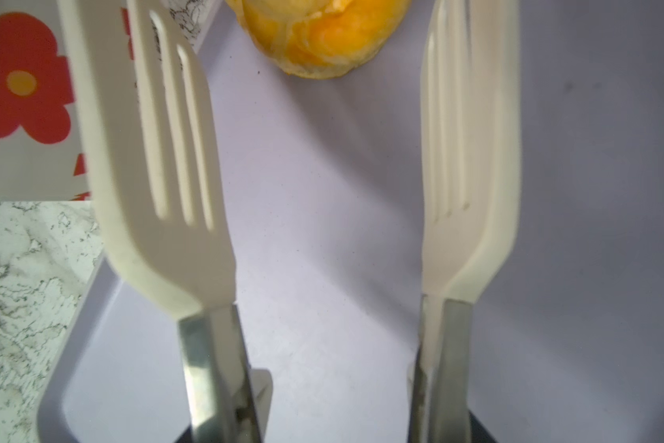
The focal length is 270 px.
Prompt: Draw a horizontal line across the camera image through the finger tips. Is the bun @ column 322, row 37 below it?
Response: No.

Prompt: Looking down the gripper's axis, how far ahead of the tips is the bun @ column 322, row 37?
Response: 4.9 centimetres.

